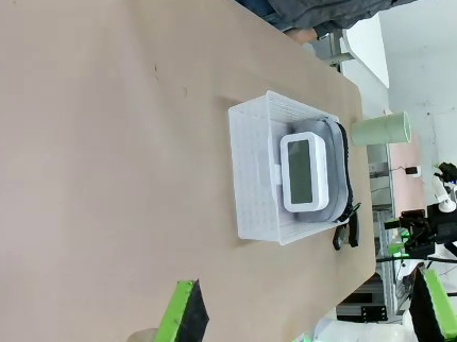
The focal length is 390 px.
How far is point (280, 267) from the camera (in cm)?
64.8
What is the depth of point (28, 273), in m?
0.27
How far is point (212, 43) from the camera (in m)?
0.54
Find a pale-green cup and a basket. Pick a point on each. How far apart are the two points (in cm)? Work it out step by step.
Pale-green cup: at (382, 130), depth: about 101.7 cm
Basket: at (255, 174), depth: about 53.0 cm
Offset in the image plane: about 33.2 cm
Depth offset = 101.7 - 53.0 = 48.7 cm
Distance = sqrt(offset in the image plane^2 + depth offset^2) = sqrt(33.2^2 + 48.7^2) = 58.9 cm
